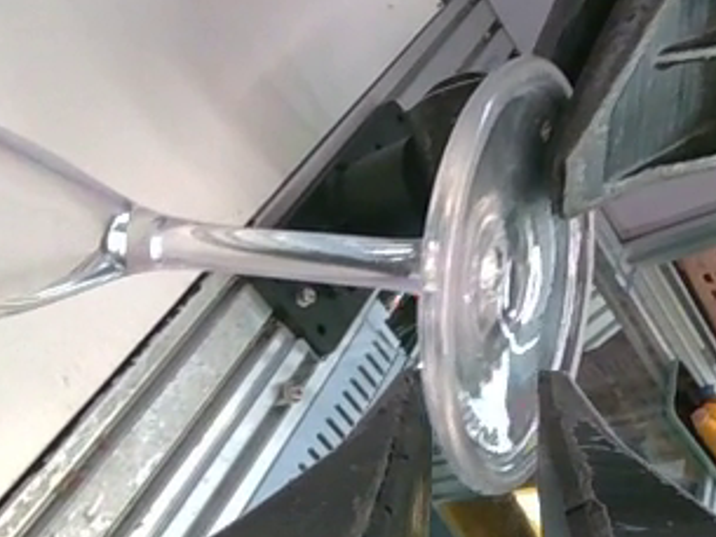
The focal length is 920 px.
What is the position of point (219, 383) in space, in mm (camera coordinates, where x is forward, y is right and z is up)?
(469, -67, -57)

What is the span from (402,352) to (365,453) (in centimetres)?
47.3

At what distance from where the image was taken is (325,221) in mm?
550

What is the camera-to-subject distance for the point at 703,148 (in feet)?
0.599

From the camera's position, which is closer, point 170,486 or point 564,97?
point 564,97

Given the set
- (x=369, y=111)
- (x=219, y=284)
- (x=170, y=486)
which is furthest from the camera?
(x=369, y=111)

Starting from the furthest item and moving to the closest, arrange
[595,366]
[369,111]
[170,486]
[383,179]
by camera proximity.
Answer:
[595,366]
[369,111]
[383,179]
[170,486]

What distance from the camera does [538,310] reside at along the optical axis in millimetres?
165

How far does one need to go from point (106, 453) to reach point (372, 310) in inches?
7.89

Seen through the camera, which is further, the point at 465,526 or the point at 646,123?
the point at 465,526

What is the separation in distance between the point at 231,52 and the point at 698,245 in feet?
1.586

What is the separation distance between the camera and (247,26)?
565 mm

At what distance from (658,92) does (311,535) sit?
11.7 cm

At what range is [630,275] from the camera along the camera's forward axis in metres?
0.850

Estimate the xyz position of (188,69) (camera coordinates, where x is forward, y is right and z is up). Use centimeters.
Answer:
(51.8, -9.0, 10.9)

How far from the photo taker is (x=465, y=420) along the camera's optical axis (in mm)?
145

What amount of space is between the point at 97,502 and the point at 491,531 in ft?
0.917

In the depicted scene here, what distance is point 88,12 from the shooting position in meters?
0.479

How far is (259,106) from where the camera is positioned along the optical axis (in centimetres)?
55.0

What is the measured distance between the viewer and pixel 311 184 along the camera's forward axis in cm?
56.1

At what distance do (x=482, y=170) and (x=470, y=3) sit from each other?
66.3 centimetres

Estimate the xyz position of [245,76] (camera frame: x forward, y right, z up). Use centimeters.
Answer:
(55.0, -6.4, 11.2)

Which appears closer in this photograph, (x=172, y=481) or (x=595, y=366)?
(x=172, y=481)
